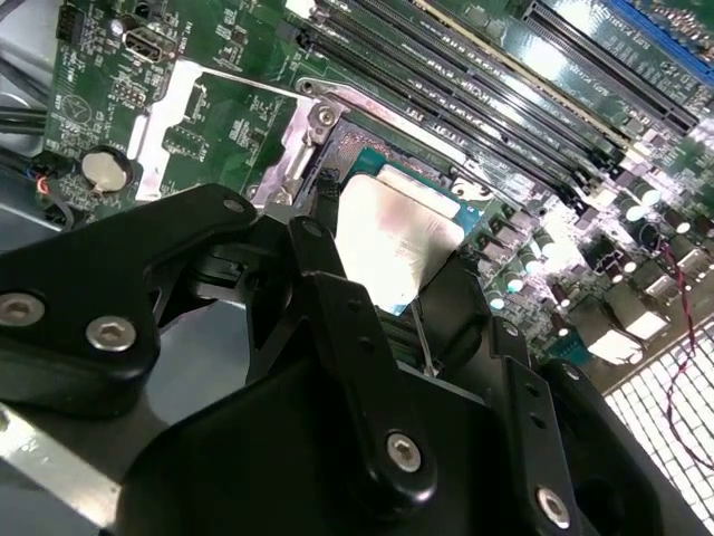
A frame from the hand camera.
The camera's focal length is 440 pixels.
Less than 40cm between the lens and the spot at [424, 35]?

Yes.

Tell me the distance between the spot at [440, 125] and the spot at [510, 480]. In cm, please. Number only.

15.5

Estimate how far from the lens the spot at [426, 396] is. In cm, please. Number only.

8.4

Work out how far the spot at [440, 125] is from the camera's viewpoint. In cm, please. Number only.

19.1

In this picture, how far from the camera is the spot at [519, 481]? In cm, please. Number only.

6.7

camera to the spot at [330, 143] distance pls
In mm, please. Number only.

192

